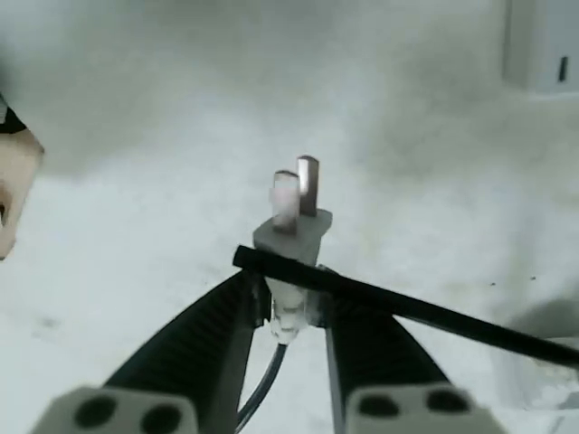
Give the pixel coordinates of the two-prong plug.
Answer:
(294, 227)

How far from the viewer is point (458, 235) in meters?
0.167

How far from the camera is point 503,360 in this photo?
7.63 inches

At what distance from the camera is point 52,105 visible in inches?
5.98

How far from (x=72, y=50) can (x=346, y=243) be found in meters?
0.124

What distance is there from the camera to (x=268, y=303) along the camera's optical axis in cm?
12.6

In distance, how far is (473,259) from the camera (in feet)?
0.563

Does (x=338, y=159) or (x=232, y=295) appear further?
(x=338, y=159)

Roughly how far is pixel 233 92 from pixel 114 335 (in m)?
0.135

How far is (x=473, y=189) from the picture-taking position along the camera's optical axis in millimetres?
158

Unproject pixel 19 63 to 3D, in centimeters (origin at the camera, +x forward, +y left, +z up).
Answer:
(14.6, 10.0, 5.5)

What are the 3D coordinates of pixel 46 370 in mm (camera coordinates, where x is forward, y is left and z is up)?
(215, 133, -81)

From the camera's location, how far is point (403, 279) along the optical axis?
0.583ft

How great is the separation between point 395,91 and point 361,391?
103 mm

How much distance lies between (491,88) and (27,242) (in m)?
0.198

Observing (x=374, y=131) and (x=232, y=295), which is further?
(x=374, y=131)

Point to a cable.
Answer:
(434, 315)

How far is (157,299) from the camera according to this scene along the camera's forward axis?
0.190 m

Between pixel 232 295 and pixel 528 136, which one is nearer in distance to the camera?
pixel 232 295
